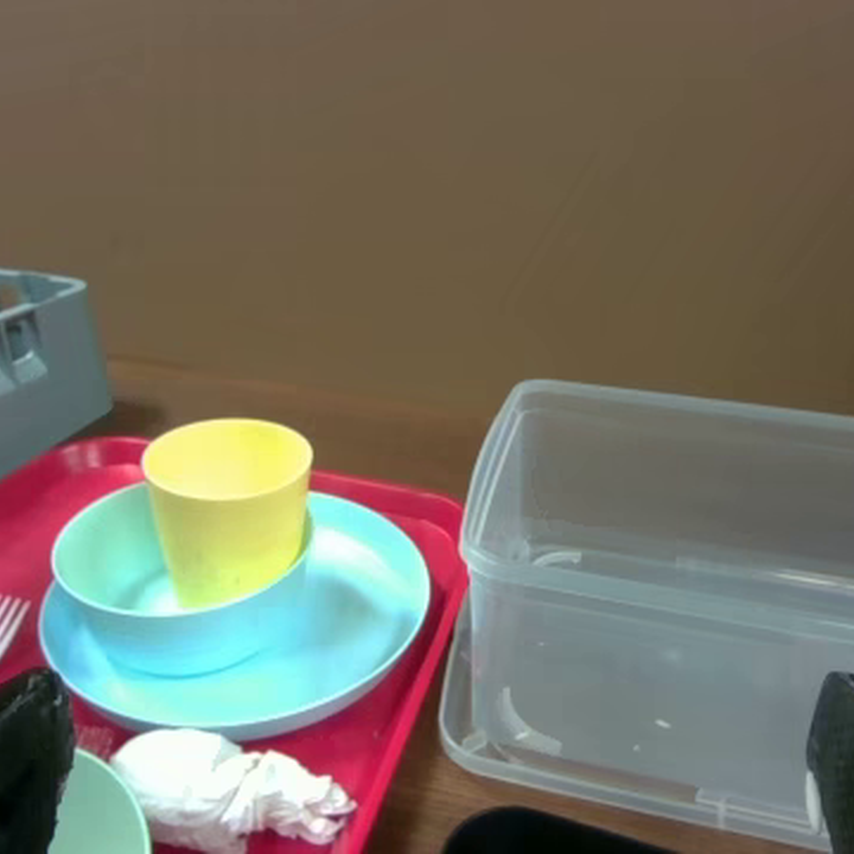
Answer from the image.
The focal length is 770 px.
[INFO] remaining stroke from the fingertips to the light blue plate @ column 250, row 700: 18 cm
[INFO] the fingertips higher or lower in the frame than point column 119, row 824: Higher
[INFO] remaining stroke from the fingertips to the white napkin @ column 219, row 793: 12 cm
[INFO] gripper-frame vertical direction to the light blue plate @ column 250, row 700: Down
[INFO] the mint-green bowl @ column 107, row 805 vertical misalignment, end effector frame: Down 14 cm
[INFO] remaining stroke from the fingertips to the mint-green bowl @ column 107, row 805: 10 cm
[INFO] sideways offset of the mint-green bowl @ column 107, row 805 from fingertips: Left 10 cm
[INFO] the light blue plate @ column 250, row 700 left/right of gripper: Left
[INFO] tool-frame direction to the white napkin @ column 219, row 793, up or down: Down
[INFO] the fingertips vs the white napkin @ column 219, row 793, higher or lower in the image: Higher
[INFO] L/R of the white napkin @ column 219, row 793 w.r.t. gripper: Left
